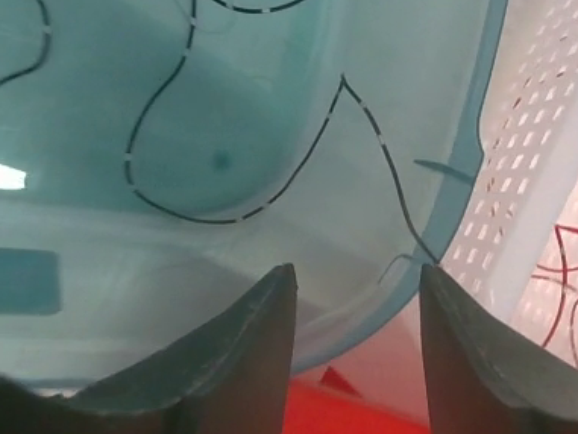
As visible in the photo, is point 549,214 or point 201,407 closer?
point 201,407

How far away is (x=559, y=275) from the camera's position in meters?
0.314

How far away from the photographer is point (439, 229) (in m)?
0.197

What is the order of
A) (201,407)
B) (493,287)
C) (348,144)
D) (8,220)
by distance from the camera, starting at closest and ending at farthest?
(201,407)
(493,287)
(8,220)
(348,144)

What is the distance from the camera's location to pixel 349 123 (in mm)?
261

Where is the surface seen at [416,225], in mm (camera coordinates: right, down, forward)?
(43, 3, 197)

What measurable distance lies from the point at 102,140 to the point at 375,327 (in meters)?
0.123

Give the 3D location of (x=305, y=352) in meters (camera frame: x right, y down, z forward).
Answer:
(0.006, 0.042, 0.183)

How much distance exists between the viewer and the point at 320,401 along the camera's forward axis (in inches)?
10.90

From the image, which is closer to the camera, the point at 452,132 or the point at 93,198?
the point at 452,132

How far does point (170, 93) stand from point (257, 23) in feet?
0.148

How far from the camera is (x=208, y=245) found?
0.830 ft

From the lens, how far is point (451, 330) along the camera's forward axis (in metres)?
0.099

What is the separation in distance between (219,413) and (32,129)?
6.94 inches

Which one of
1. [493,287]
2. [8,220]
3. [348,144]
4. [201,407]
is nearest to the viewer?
[201,407]

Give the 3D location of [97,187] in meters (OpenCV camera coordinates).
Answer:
(-0.071, -0.011, 0.232)

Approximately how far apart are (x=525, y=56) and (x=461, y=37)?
0.090 meters

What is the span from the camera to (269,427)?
11.1 centimetres

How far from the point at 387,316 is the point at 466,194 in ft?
0.161

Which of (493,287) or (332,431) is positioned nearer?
(493,287)

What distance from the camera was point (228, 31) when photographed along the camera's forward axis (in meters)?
0.238

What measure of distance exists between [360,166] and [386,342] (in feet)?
0.282

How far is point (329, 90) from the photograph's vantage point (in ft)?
0.836
